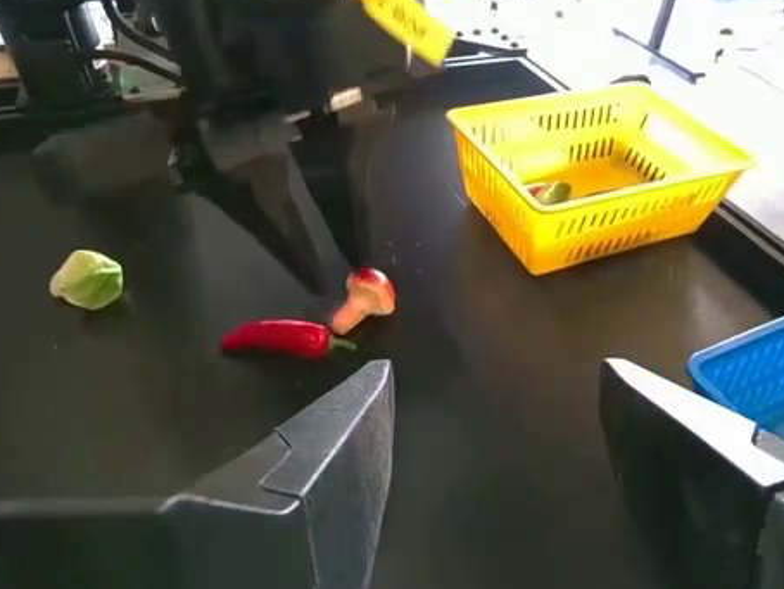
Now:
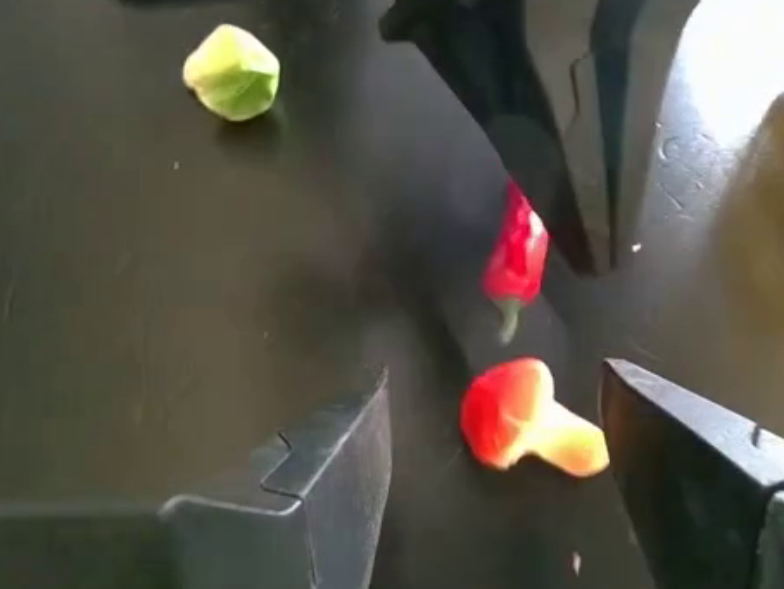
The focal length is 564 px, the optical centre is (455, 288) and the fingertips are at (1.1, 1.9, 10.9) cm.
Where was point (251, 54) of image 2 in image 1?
[100, 263]
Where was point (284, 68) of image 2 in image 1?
[125, 268]
